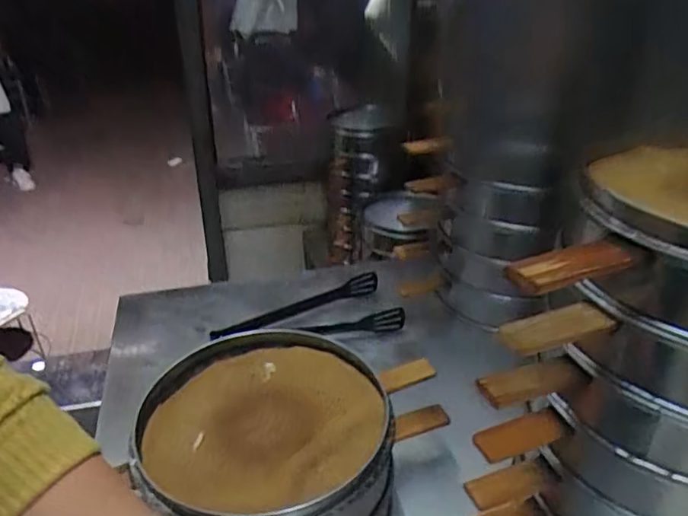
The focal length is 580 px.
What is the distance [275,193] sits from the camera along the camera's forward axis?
178.3cm

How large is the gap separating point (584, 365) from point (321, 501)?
0.759ft

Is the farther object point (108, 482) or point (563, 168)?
point (563, 168)

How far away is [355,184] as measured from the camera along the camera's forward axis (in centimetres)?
159.1

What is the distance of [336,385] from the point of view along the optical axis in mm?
603

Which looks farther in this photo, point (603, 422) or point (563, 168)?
point (563, 168)

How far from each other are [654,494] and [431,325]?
421 millimetres

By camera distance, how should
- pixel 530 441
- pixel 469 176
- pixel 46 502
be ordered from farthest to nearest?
1. pixel 469 176
2. pixel 530 441
3. pixel 46 502

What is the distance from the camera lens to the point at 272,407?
57.4 cm

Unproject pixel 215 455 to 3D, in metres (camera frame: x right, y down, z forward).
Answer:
(-0.118, 0.181, 0.529)

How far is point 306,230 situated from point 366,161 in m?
0.372

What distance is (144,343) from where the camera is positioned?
904mm

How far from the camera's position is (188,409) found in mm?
574

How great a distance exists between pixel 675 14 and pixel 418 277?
19.73 inches

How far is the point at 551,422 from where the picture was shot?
0.484 metres

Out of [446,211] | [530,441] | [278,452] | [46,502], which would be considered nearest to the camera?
[46,502]

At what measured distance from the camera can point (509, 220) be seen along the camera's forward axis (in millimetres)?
772

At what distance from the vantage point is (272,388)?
594 mm

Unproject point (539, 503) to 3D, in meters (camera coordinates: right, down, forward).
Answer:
(0.172, 0.217, 0.510)

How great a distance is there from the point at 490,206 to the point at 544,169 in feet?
0.330

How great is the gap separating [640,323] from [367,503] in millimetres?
272

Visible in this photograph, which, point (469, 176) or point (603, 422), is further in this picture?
point (469, 176)

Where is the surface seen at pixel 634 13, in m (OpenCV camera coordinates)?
(0.235, -0.198, 0.469)
